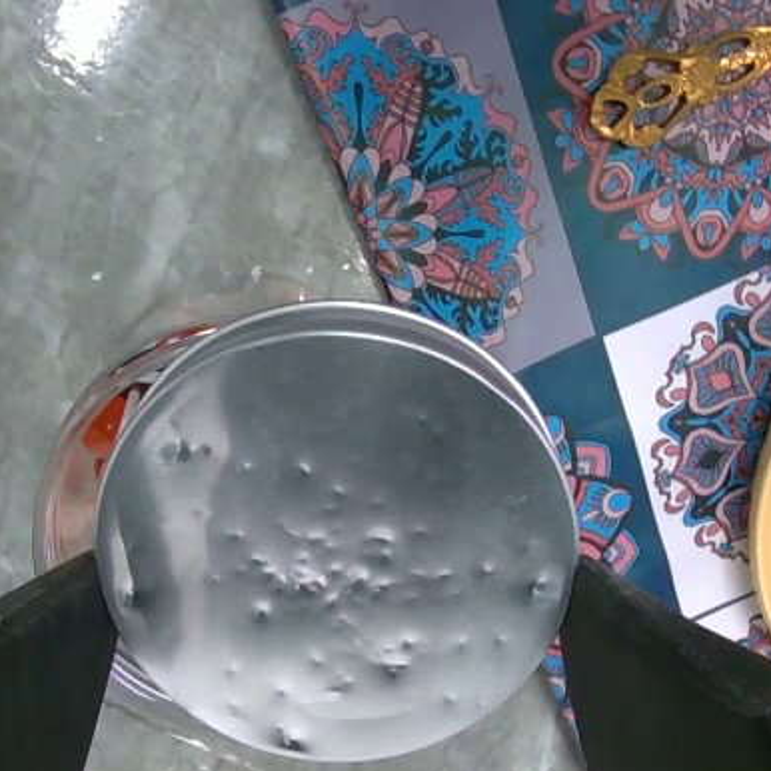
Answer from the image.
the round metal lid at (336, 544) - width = 3.2 in
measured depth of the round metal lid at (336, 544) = 5.3 in
